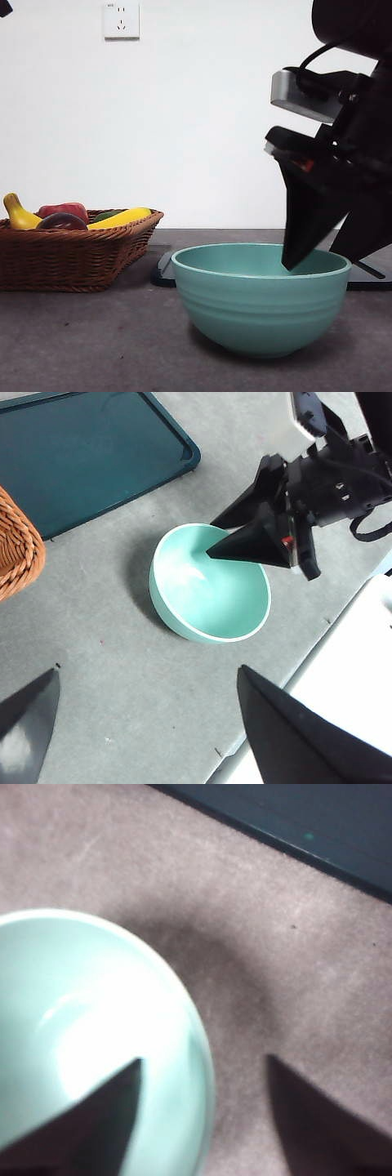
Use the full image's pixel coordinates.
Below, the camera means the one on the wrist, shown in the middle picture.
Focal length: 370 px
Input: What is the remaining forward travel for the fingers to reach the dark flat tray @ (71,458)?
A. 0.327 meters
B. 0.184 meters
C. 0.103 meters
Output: A
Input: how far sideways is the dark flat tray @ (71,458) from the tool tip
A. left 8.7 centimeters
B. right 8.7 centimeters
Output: A
